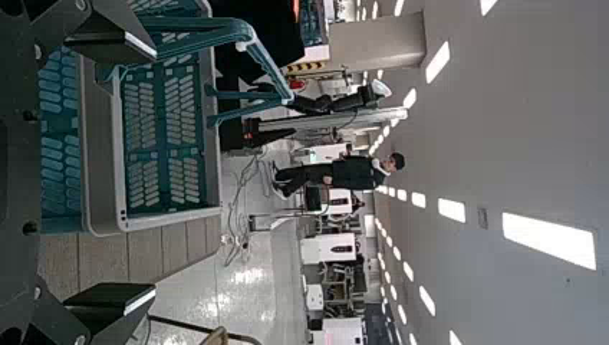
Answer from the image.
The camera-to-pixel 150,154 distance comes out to 0.45 m.
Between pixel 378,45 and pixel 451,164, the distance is 2.12 m.
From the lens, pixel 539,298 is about 2.76 m away.
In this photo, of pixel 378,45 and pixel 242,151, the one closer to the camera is pixel 242,151.
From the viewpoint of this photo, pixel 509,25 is 2.88 m away.
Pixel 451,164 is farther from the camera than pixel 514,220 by 1.53 m.
